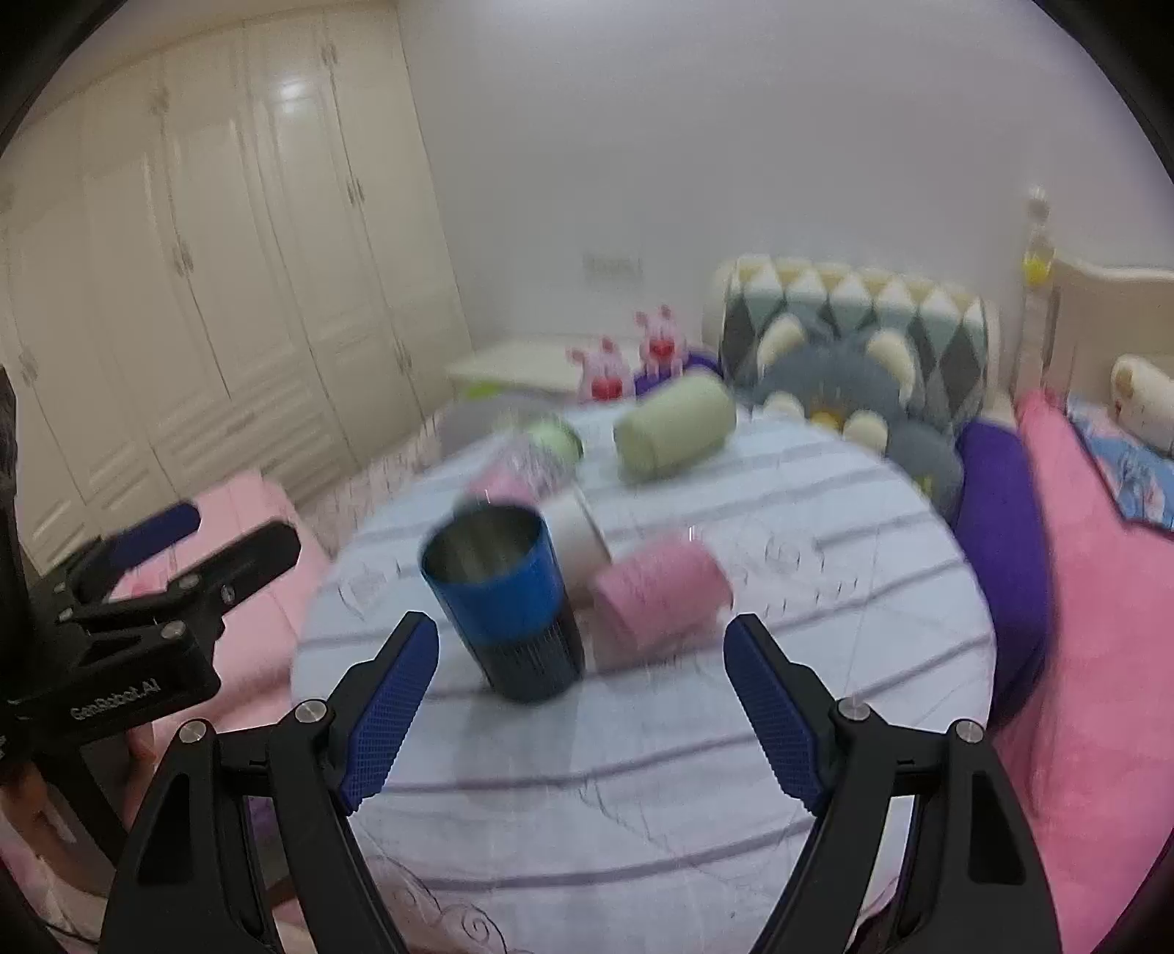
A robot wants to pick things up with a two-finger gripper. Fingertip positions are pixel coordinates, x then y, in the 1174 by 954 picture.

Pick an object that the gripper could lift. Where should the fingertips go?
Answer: [[420, 612], [573, 550]]

